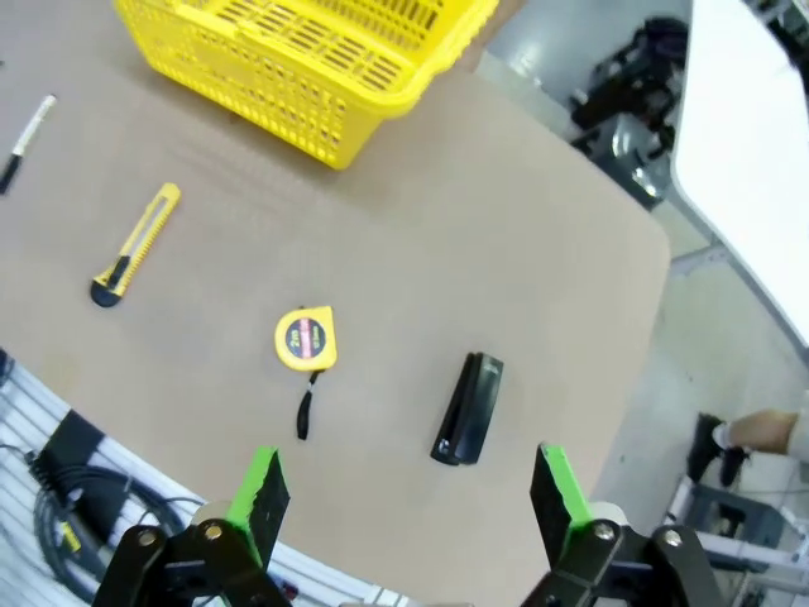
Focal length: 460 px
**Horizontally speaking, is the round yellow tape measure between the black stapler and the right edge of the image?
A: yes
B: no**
B

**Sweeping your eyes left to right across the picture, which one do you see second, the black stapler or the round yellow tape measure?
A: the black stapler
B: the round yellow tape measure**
A

